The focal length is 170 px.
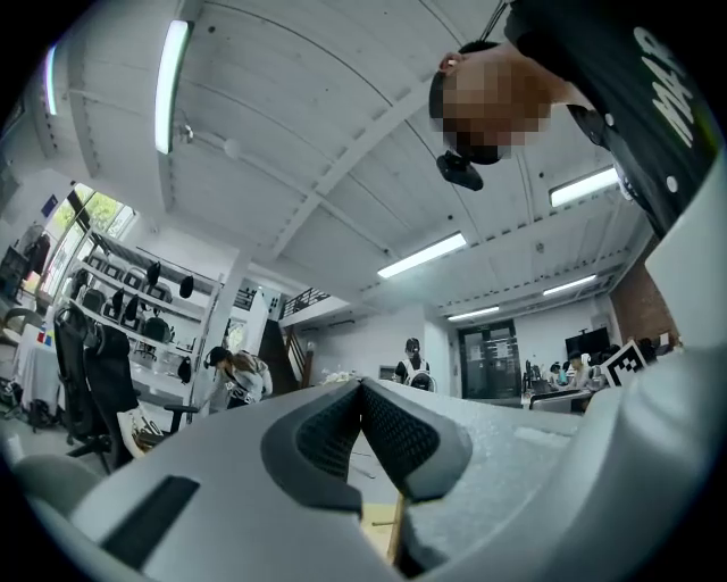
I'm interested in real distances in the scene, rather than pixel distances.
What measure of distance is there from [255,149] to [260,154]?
0.248 feet

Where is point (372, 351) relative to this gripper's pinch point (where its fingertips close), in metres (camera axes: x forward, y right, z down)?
(4.493, 0.239, 1.577)

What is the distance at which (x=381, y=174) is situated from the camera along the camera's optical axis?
152.1 centimetres

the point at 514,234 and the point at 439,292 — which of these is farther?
the point at 439,292

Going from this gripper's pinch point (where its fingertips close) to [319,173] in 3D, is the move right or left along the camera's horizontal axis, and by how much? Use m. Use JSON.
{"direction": "left", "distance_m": 0.450}

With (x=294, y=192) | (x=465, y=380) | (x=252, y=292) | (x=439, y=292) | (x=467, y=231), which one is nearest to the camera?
(x=294, y=192)

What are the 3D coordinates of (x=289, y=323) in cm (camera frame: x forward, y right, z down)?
(639.3, -289.9, 120.0)

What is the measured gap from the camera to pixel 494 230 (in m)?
1.93

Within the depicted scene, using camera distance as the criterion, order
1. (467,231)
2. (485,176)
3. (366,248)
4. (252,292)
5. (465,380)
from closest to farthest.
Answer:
(485,176) < (467,231) < (366,248) < (465,380) < (252,292)

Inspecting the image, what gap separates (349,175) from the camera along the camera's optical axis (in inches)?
60.91

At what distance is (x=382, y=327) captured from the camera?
4652 mm

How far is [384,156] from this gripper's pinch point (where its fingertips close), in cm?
182.5

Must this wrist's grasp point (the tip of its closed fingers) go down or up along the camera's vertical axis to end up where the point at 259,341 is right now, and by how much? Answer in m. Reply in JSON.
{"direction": "down", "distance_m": 1.195}

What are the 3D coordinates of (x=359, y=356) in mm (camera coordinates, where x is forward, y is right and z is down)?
(4862, -103, 1862)

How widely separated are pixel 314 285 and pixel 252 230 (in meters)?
1.46

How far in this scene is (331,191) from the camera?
173.2 centimetres

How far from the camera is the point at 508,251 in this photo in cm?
222.0

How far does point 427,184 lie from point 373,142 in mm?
740

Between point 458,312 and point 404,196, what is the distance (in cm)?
338.9

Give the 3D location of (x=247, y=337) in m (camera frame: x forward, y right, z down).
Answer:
(4.979, -3.833, 1.463)

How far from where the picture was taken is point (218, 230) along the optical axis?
2.15 m

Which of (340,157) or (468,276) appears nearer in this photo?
(340,157)

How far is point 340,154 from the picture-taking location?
134.3 cm

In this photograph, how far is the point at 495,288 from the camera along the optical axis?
3.22 m

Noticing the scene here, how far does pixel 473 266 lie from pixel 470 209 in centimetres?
125.0

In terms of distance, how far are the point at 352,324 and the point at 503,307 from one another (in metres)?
4.41

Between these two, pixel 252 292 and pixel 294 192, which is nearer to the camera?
pixel 294 192
